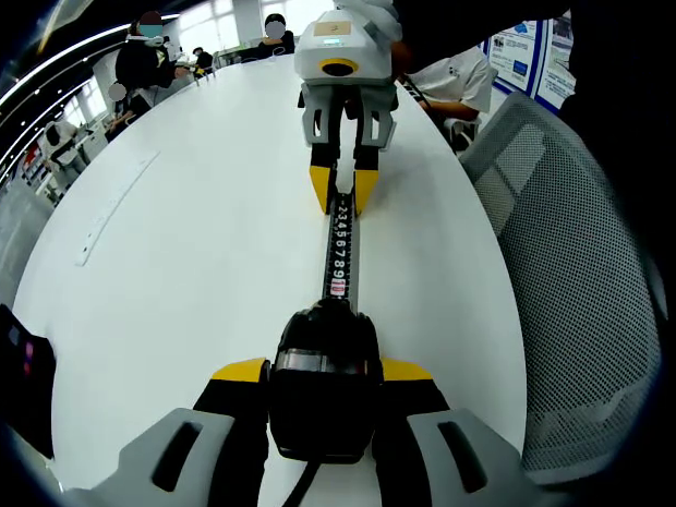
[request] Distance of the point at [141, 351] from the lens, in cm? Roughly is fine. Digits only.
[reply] 14
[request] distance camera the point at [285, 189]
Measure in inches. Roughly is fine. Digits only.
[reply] 10
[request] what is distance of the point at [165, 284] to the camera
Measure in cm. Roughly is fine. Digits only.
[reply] 19
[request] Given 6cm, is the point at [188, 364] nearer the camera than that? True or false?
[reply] false
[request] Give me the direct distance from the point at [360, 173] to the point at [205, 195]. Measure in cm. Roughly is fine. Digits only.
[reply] 20
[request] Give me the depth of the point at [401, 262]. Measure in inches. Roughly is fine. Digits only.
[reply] 8
